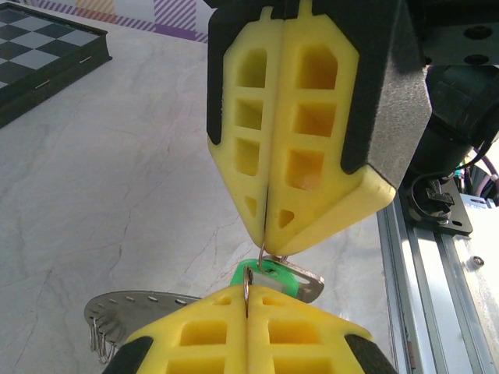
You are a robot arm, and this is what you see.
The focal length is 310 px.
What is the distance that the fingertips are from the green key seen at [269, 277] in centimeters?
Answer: 1.1cm
